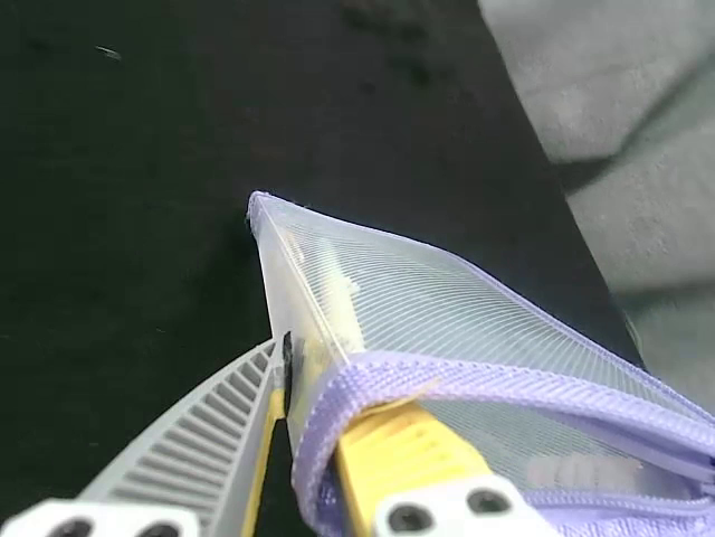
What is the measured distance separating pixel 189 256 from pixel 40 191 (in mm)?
75

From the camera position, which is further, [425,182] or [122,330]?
[425,182]

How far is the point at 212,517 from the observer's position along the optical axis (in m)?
0.08

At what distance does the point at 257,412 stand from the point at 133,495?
0.03 m

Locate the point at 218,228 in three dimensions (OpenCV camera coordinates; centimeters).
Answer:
(-7.2, -1.9, 28.8)

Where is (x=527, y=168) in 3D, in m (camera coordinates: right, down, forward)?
(0.161, -0.082, 0.448)

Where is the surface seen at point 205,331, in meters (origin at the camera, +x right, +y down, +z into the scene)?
(-0.074, 0.037, 0.267)

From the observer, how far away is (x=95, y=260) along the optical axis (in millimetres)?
250

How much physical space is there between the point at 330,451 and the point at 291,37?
1.079 ft

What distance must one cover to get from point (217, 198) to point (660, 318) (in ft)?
2.04

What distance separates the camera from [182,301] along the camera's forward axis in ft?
0.87

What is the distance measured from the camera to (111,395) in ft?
0.78

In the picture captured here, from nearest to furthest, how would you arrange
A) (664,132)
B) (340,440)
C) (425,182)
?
(340,440)
(425,182)
(664,132)

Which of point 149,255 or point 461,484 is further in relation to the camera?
point 149,255

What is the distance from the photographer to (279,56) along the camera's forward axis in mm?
352

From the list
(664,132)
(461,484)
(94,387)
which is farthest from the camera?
(664,132)

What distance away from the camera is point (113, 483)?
0.08 meters

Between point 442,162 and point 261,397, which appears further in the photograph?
point 442,162

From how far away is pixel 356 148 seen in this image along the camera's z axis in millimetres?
360

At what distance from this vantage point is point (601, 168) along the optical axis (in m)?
0.64

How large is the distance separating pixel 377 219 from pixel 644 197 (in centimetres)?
39.3

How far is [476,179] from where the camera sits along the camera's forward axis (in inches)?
16.21

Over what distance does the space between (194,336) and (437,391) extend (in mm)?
185
